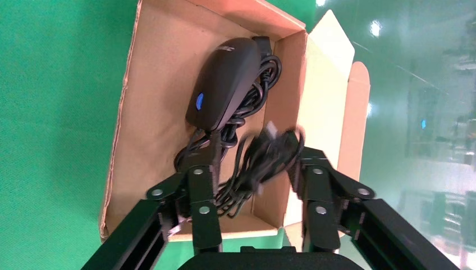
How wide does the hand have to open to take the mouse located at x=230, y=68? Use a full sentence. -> To grasp the mouse located at x=230, y=68, the gripper must open about 5.4 cm.
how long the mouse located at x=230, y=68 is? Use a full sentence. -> The physical length of the mouse located at x=230, y=68 comes to roughly 10.3 cm.
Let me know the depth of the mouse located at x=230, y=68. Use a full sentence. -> Relative to the camera, the mouse located at x=230, y=68 sits at a depth of 23.3 cm.
